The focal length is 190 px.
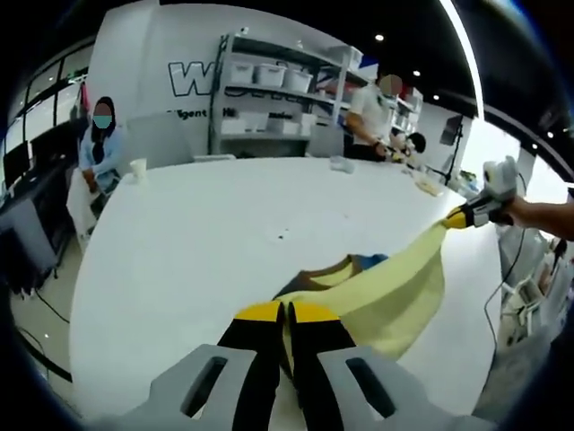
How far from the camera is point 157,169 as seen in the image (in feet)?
2.188

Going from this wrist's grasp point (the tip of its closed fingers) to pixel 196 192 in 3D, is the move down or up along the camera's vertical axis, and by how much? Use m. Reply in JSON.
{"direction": "up", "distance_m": 0.120}

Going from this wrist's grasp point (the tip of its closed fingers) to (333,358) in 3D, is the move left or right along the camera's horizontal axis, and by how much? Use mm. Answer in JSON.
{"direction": "right", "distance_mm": 18}

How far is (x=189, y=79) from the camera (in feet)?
5.282

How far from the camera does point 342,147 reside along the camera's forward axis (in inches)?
87.86

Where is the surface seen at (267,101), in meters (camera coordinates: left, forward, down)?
(0.318, 2.307, -1.573)

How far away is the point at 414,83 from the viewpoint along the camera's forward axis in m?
3.233

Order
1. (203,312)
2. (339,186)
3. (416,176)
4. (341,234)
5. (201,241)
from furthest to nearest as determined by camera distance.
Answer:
(416,176) → (339,186) → (341,234) → (201,241) → (203,312)

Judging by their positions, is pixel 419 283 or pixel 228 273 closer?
pixel 419 283

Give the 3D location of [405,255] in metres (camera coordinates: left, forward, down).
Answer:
(-0.153, 0.216, 0.054)

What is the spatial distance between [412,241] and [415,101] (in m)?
4.920

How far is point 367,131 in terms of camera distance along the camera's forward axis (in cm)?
129.5

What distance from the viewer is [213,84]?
180.9 centimetres

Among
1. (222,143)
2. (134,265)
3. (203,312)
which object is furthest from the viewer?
(222,143)

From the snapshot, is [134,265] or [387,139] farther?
[387,139]

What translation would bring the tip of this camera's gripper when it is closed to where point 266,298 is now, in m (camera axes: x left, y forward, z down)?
(0.035, 0.155, 0.081)

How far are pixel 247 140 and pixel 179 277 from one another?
2359 millimetres

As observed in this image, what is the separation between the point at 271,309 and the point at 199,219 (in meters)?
0.392

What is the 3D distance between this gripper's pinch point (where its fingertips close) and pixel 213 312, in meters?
0.184

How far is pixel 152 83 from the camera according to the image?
1.360m

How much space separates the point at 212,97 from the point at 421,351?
8.761ft

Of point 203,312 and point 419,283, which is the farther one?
point 203,312

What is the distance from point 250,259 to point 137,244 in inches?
10.06

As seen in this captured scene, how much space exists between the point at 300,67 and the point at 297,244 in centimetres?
293.6

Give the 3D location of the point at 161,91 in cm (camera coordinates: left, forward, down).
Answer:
(150.4, 148.4, -144.7)

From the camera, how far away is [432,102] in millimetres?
3636

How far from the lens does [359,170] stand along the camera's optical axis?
1.073m
